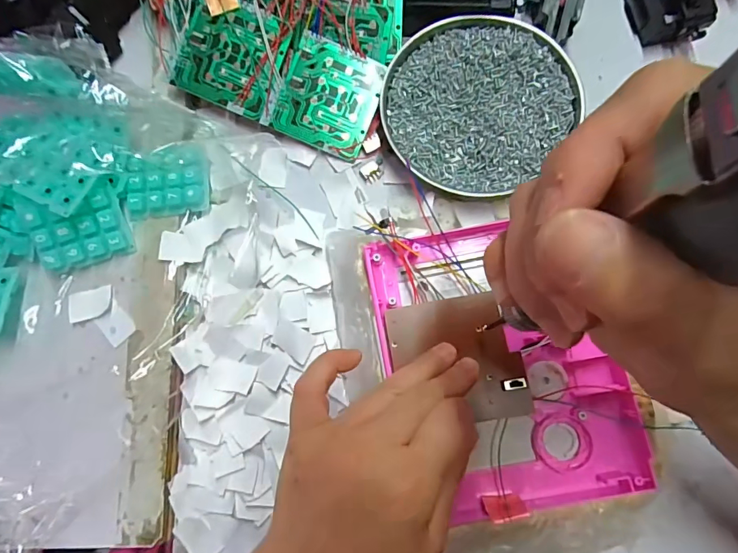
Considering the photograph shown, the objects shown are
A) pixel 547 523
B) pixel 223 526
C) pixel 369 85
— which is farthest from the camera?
pixel 369 85

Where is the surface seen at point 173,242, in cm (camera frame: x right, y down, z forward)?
(-13.7, -2.4, 30.9)

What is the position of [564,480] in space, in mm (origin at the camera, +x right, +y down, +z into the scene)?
(112, 117, 253)

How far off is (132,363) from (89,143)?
0.493ft

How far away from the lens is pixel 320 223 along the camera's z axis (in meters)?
0.318

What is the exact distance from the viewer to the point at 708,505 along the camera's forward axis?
0.276m

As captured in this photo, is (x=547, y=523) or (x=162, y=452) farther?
(x=162, y=452)

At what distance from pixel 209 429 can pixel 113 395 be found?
0.221 ft

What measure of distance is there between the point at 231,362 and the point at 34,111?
206 mm

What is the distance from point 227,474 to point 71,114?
10.13 inches

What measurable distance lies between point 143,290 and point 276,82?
6.82 inches

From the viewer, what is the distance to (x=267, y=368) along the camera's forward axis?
0.968 feet

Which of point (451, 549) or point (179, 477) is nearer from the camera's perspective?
point (451, 549)

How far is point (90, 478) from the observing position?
0.906 feet

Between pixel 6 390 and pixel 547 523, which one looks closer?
pixel 547 523

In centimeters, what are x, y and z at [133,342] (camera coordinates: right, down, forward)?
(-15.8, 4.4, 29.6)

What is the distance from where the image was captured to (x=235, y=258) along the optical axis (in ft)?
1.026

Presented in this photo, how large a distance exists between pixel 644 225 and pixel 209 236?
277 millimetres

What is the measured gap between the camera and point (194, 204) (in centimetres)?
30.7

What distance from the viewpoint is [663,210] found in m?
0.096

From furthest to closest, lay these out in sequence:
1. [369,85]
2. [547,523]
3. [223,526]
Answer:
[369,85] > [223,526] > [547,523]

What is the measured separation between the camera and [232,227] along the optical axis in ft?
1.039

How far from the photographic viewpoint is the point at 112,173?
0.986ft
